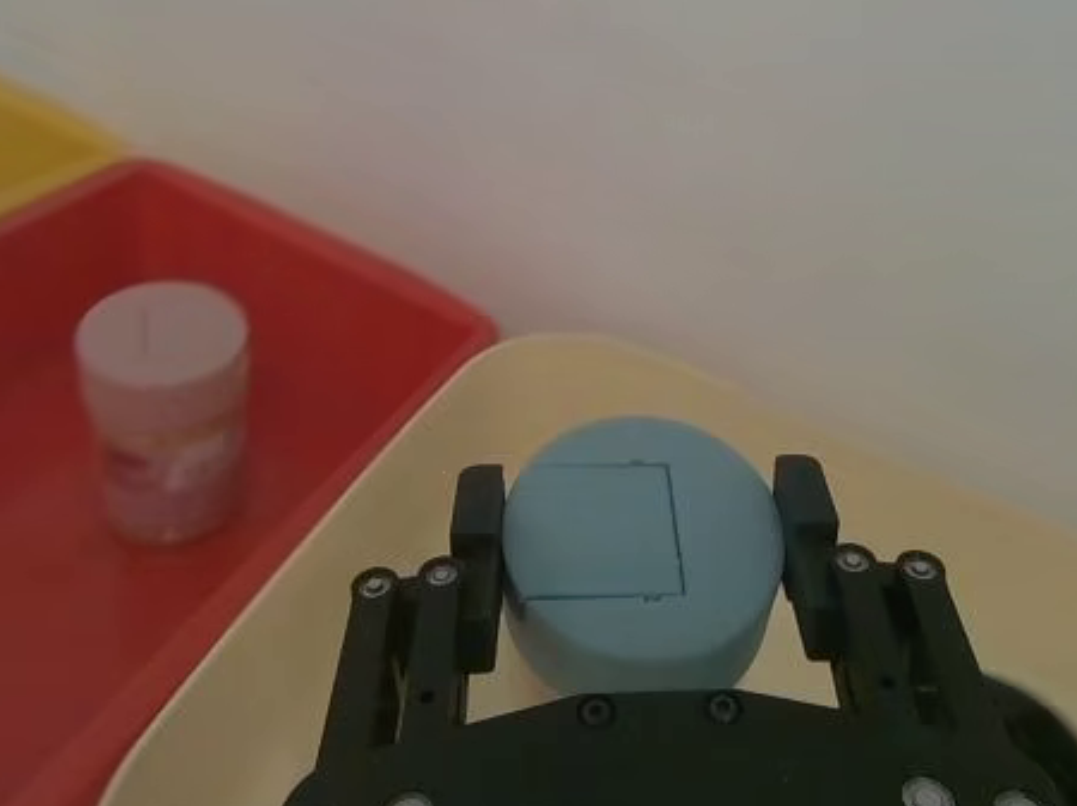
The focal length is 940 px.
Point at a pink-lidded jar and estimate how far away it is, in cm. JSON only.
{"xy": [161, 350], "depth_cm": 30.7}
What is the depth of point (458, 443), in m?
0.345
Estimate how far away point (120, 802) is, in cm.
20.6
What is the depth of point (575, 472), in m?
0.169
